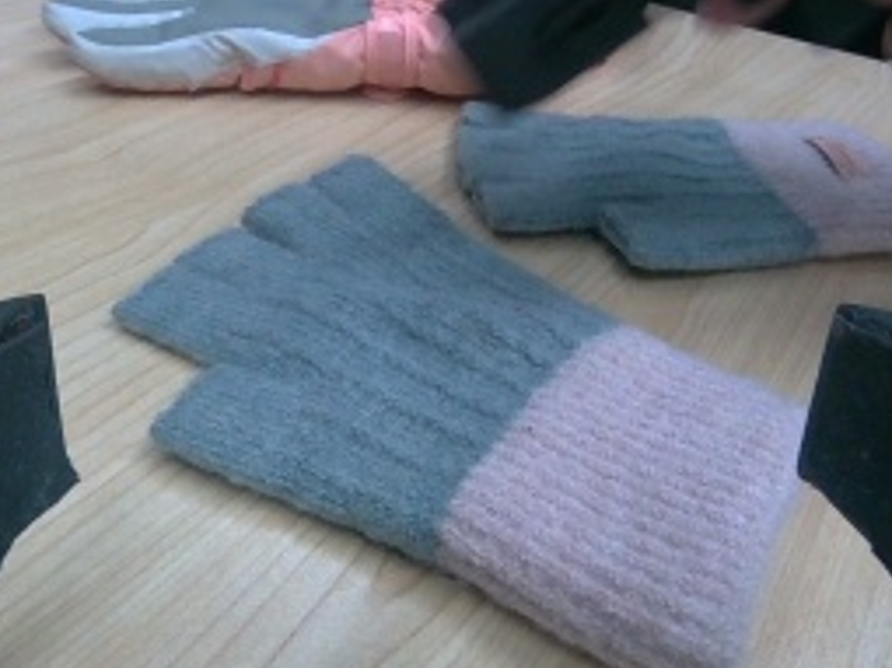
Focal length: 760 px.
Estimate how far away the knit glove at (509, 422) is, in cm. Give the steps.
Actual size ≈ 15.2 cm
Edges: (177, 261), (772, 549)
Size in pixels = √((772 - 177)² + (549 - 261)²) = 661 px
Distance = focal length × actual size / size in pixels = 760 × 15.2 / 661 = 17.5 cm
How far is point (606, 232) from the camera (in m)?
0.24
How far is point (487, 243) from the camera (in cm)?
24.1
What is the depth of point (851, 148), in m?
0.28
